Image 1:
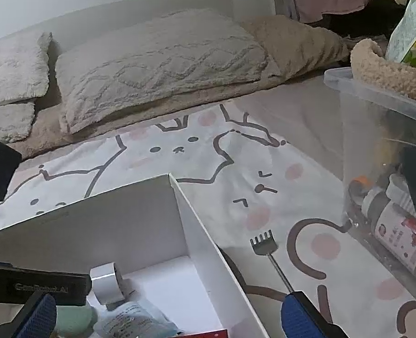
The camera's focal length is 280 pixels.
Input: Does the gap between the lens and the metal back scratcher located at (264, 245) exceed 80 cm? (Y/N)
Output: N.
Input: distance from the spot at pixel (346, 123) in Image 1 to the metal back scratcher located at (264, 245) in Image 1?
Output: 17.6 cm.
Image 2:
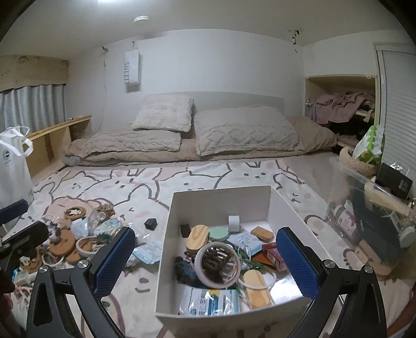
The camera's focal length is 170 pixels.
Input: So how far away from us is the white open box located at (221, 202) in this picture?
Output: 42.1 cm.
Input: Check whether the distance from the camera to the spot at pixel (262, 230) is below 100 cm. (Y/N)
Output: Y.
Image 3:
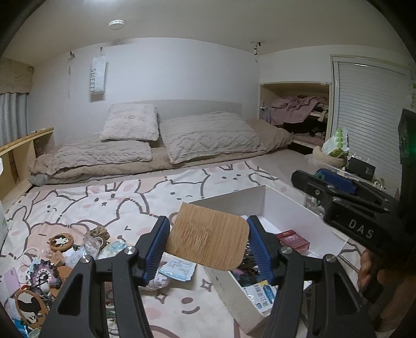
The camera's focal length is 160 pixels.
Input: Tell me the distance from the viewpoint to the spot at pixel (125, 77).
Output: 91.3 cm.
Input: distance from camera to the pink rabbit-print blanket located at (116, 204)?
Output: 52.9 cm.
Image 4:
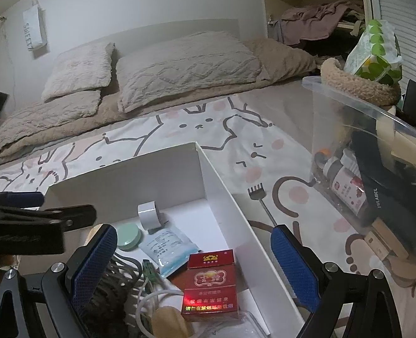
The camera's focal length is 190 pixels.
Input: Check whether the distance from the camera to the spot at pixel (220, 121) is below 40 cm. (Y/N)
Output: N.
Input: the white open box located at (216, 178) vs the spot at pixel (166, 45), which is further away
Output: The spot at pixel (166, 45).
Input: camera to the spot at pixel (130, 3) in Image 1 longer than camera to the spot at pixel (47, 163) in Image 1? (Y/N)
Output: Y.
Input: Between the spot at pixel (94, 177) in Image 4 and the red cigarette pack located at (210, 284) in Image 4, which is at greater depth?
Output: The spot at pixel (94, 177) in Image 4.
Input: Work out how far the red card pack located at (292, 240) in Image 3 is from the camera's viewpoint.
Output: 32.5 cm.
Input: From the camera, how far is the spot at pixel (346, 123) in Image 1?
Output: 30.3 cm.
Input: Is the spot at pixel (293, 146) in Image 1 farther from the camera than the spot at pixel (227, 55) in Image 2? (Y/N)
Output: N.
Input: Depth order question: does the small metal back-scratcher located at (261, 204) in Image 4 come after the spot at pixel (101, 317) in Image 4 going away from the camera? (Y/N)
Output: Y.
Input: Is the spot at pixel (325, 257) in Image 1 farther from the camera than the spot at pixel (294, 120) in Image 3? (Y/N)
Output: N.
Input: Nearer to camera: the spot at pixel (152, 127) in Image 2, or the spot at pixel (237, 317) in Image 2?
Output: The spot at pixel (237, 317) in Image 2.
